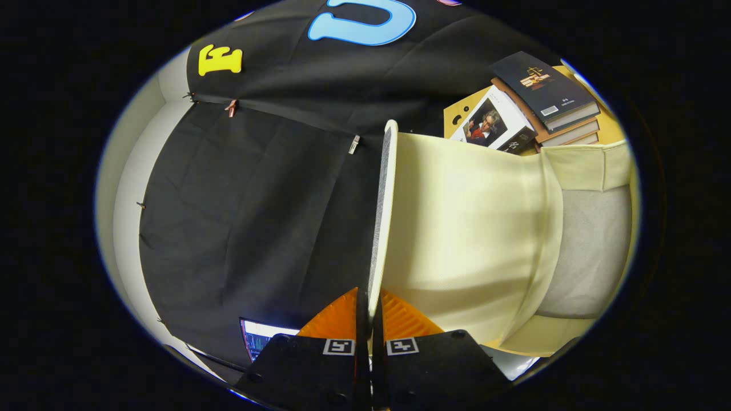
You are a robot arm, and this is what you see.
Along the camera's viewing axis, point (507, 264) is 17.0 cm out.
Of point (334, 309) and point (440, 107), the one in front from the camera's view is point (334, 309).
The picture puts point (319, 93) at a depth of 60.8 cm.
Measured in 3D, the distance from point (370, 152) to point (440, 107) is 40.8 cm.
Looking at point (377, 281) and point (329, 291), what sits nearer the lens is point (377, 281).
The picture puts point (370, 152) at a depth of 84.7 cm.
